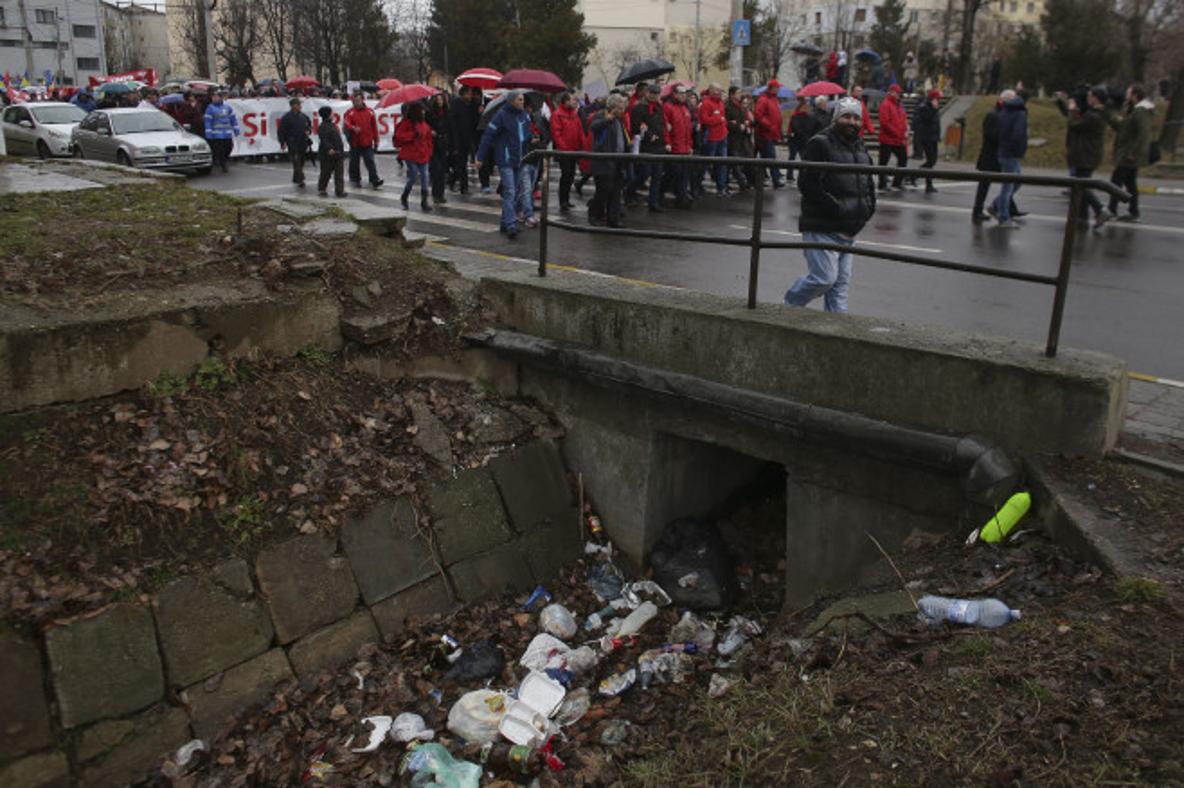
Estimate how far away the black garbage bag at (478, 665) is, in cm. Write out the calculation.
Edges: (445, 675), (505, 660)
Physical size ≈ 35.7 cm
Size in the image = √((505 - 445)² + (675 - 660)²) = 62 px
Focal length ≈ 910 px
Depth = focal length × physical size / size in the image = 910 × 35.7 / 62 = 524.0 cm
